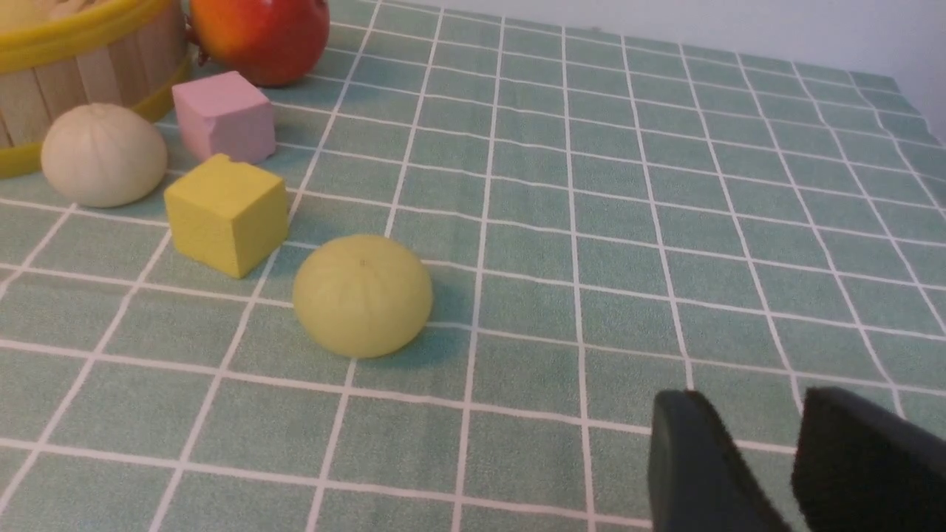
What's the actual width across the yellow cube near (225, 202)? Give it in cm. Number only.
5.3

